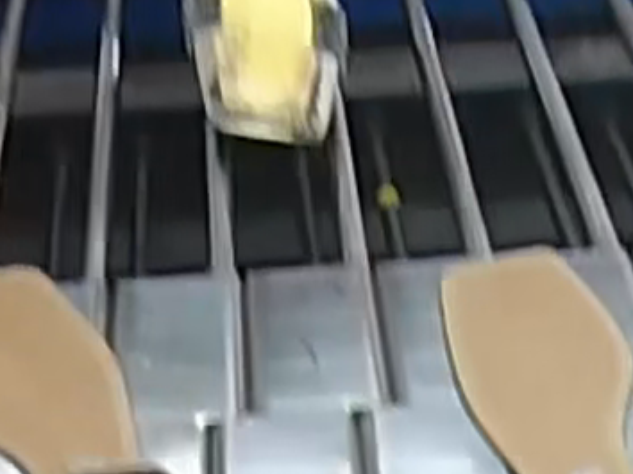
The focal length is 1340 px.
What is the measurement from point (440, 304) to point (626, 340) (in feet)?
0.283

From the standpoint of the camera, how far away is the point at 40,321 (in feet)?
2.007

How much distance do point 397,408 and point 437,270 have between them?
9.3cm

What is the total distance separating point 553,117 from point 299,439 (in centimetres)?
29.5

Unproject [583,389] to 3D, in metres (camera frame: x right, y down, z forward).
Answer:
(0.116, 0.066, 0.581)

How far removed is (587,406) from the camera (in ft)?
1.882

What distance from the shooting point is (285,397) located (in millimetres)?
587

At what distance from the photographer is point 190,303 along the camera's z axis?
0.640 meters

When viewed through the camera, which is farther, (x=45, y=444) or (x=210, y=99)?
(x=210, y=99)

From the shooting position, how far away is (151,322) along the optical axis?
2.068 ft

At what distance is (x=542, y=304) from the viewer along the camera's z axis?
0.620 m

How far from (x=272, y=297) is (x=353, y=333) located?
0.048 meters

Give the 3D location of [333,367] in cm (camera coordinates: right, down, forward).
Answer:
(0.8, 5.9, 59.9)

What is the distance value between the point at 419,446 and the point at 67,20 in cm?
50.9

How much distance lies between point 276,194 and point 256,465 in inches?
18.47

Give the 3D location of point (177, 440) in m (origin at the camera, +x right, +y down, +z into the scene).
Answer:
(-0.060, 0.088, 0.570)

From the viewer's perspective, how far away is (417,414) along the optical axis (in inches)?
22.75

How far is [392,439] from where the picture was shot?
56.7 cm

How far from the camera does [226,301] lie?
0.639 m
